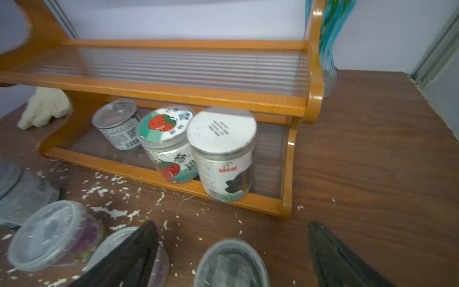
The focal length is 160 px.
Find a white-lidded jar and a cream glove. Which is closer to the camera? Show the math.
White-lidded jar: pixel (222, 129), depth ≈ 18.7 cm
Cream glove: pixel (48, 104), depth ≈ 44.7 cm
Depths: 18.7 < 44.7
Answer: white-lidded jar
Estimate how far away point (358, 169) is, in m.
0.272
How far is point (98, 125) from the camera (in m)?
0.276
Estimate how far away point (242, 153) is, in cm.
17.4
